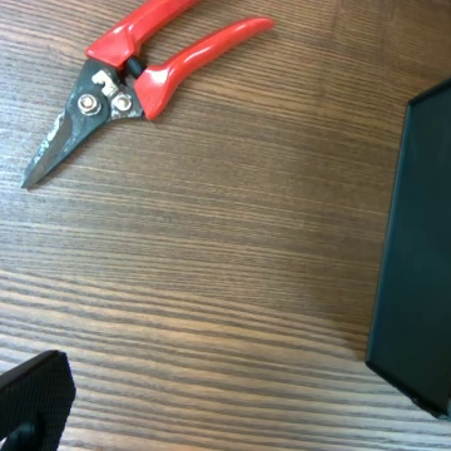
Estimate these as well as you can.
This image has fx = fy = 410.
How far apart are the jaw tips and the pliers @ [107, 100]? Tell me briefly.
The pliers lie roughly 0.188 m from the fingertips.

